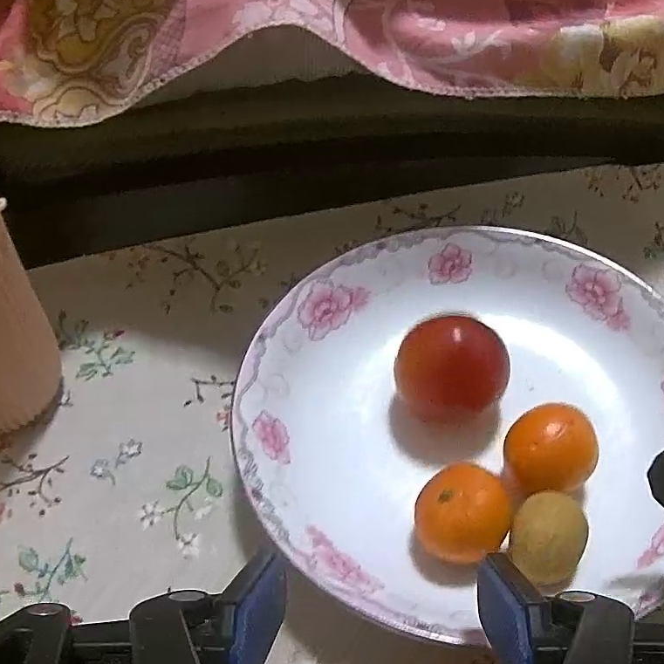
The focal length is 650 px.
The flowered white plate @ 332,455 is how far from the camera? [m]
About 0.24 m from the camera.
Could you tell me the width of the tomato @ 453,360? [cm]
4 cm wide.
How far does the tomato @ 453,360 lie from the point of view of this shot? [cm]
Close to 22 cm.
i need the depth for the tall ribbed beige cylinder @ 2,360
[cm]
It's about 22 cm away.
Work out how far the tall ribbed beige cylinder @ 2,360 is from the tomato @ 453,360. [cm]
Straight line: 17 cm.
